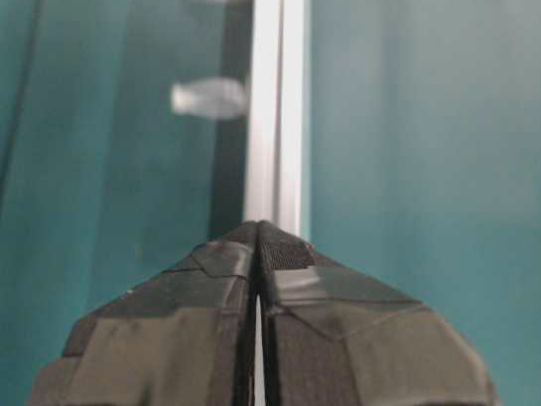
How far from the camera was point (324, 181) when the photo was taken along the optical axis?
0.419 meters

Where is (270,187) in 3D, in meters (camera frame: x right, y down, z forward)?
(0.000, -0.009, 0.365)

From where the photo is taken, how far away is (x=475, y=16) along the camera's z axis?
1.555 ft

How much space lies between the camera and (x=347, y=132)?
433 mm

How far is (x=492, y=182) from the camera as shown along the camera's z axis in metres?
0.424

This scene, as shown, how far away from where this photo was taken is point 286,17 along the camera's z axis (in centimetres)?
42.1

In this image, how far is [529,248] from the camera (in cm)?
40.7

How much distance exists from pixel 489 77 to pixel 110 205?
0.918ft

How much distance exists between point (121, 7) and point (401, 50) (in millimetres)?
207

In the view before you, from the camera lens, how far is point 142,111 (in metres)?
0.431

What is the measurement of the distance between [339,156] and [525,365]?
17.4 cm

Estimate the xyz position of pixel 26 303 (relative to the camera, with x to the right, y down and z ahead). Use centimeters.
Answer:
(-14.8, 6.1, 37.9)

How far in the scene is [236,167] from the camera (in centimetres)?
41.9

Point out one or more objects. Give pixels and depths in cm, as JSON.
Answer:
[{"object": "rail", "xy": [276, 92], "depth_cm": 39.5}]

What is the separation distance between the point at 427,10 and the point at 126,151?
0.806ft
